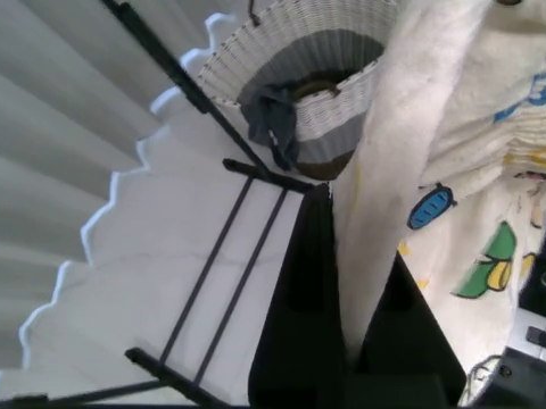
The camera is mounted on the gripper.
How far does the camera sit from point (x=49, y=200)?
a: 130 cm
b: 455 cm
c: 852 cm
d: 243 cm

a

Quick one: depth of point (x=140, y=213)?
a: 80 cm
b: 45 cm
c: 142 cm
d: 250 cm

c

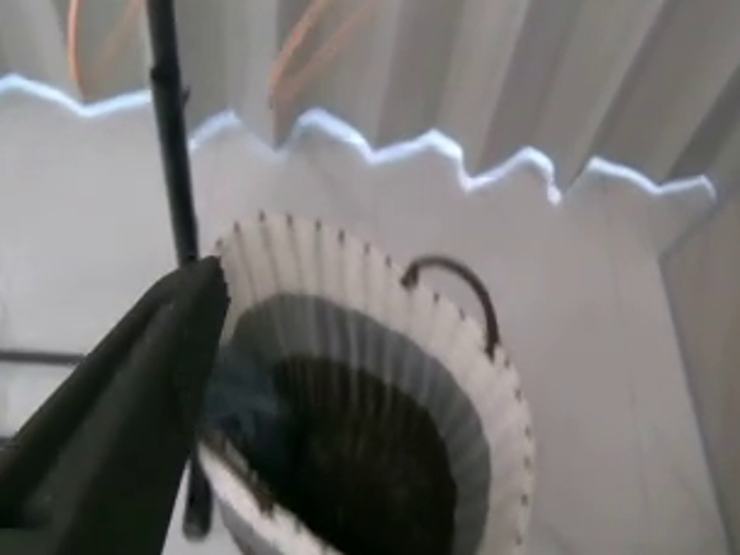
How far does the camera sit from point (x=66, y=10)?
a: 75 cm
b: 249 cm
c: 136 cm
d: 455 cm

c

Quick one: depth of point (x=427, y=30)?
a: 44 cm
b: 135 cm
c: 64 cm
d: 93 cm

b

